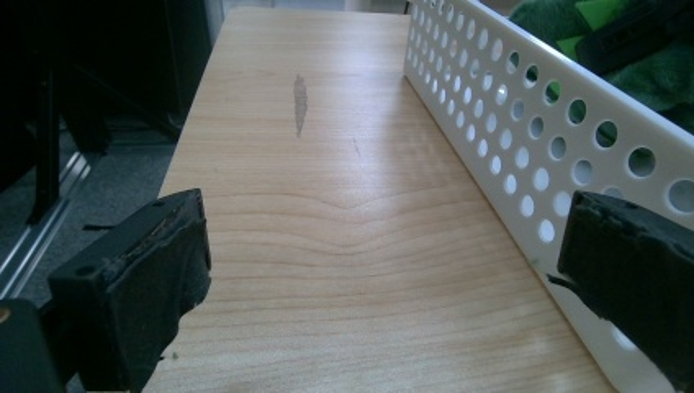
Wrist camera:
[INFO] depth at the spot at pixel (534, 257): 164 millimetres
[INFO] which nearer the spot at pixel (580, 311) or the spot at pixel (300, 167): the spot at pixel (580, 311)
[INFO] distance from camera to the spot at pixel (149, 138): 1347 millimetres
